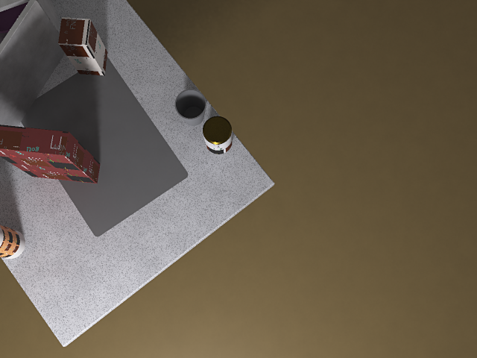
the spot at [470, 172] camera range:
2.37 metres
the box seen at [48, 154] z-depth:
1.34 metres
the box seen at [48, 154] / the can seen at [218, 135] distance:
0.42 metres
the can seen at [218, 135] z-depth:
1.55 metres
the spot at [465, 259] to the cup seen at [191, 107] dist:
1.26 metres
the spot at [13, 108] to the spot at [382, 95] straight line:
1.44 metres
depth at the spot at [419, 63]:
2.47 metres
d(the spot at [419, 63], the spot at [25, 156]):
1.66 metres
